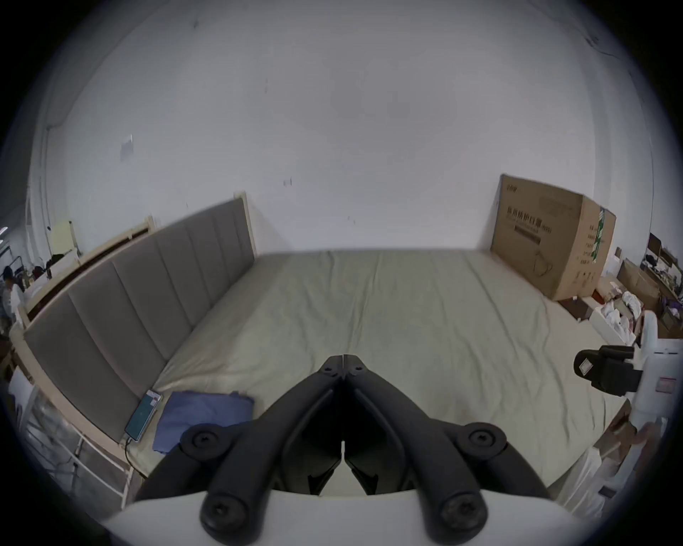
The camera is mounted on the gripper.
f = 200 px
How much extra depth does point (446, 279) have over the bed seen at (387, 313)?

16.3 centimeters

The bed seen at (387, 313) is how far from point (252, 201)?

92.8 centimeters

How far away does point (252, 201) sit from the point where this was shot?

102.2 centimeters

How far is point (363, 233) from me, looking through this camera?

110.2 centimeters

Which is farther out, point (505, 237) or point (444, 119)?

point (505, 237)

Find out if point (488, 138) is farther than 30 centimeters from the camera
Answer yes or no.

yes

